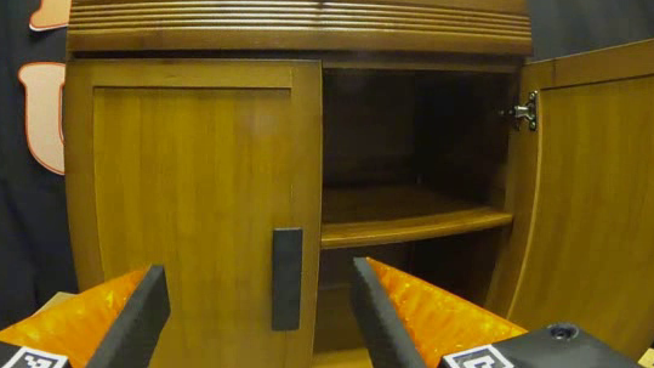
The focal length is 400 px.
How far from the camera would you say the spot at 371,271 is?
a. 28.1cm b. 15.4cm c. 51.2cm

b

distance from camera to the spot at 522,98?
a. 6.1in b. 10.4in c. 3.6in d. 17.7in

d

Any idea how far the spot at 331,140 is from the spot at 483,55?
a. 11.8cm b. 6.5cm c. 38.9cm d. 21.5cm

c

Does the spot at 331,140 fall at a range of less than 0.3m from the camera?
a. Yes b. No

b

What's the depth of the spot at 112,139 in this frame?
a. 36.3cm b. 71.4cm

a

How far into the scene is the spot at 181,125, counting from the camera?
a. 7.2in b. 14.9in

b

